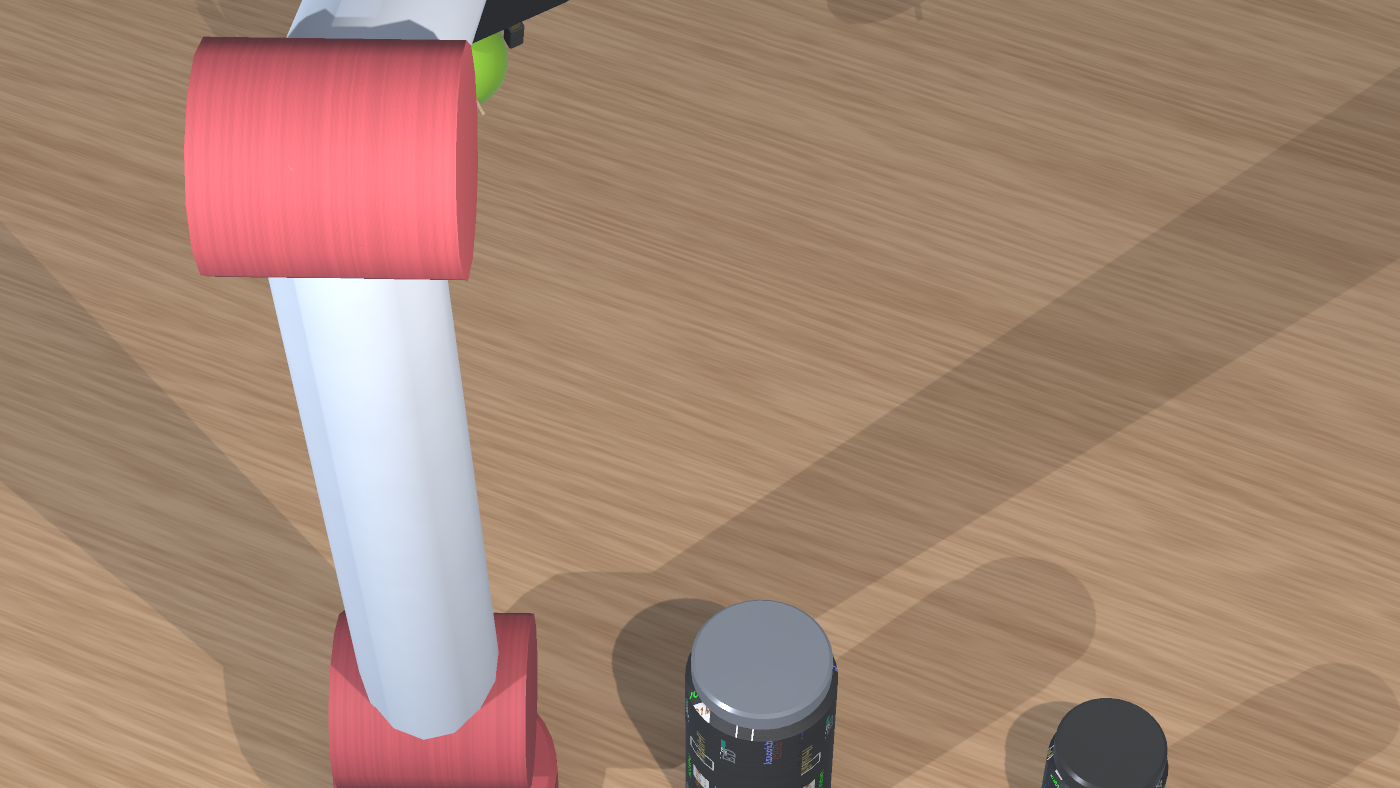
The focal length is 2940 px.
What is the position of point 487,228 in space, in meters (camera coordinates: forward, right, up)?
(2.043, -0.148, 0.115)

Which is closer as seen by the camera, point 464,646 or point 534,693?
point 464,646

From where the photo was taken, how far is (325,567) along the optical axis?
6.120 feet

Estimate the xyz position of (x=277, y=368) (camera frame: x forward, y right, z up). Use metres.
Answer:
(1.966, -0.283, 0.017)

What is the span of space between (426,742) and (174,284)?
0.510m

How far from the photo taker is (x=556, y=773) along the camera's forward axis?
1736 millimetres

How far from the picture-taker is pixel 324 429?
1356mm

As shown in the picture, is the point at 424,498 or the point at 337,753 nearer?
the point at 424,498

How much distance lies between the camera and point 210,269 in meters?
1.214

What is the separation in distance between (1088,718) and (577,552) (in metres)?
0.382

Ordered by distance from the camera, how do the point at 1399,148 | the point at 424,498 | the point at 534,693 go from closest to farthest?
the point at 424,498 → the point at 534,693 → the point at 1399,148

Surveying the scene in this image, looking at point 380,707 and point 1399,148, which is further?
point 1399,148

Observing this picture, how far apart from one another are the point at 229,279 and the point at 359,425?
70.2cm

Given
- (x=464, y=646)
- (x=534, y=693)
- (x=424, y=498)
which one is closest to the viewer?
(x=424, y=498)

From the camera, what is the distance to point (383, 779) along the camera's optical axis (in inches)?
65.03

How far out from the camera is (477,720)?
5.341 feet

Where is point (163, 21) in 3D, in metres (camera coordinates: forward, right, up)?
(2.169, -0.396, 0.275)

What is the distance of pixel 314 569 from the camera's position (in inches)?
73.41

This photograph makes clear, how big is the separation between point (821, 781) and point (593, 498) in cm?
28.6

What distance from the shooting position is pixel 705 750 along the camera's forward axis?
166.8 centimetres

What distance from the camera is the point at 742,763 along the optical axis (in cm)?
165.5

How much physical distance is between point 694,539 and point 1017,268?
318mm

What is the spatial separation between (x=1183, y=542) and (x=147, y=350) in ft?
2.292
